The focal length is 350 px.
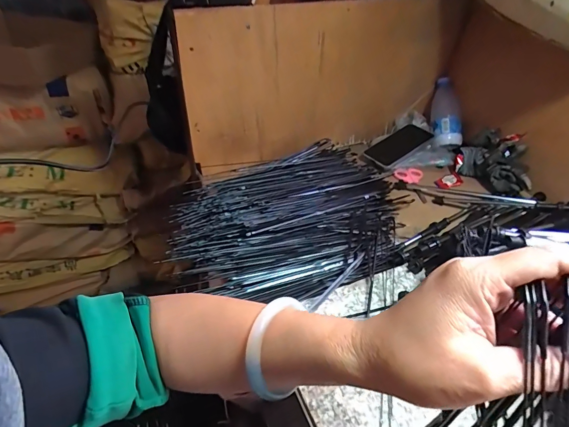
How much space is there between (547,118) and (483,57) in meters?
0.193

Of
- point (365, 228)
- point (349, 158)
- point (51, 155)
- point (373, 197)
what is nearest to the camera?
point (365, 228)

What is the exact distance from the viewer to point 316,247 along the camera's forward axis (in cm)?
52.7

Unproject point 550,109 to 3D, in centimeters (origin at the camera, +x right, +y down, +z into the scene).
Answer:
(47.6, -18.7, 62.0)

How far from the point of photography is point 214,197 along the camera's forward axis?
0.572m

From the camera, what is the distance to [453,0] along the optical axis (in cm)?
68.6

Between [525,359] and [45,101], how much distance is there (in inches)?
41.46

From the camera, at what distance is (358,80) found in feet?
2.367

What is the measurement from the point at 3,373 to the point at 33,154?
96.7 centimetres

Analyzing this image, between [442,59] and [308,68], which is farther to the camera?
[442,59]

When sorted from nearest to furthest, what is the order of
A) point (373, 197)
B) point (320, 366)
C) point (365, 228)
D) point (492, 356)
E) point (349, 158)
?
1. point (492, 356)
2. point (320, 366)
3. point (365, 228)
4. point (373, 197)
5. point (349, 158)

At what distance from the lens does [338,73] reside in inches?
27.40

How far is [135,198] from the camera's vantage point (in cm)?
108.6

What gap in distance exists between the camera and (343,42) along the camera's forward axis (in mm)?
651

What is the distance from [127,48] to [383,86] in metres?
0.686

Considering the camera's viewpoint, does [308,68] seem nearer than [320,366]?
No

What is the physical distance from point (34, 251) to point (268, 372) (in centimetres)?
126.5

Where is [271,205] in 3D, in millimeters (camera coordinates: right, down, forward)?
(-22, -13, 564)

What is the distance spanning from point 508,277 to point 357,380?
0.312ft

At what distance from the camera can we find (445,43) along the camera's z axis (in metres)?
0.762

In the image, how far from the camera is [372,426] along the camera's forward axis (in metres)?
0.342

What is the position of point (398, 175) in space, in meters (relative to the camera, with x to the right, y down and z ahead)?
(0.239, -0.080, 0.724)

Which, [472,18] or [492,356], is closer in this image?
[492,356]
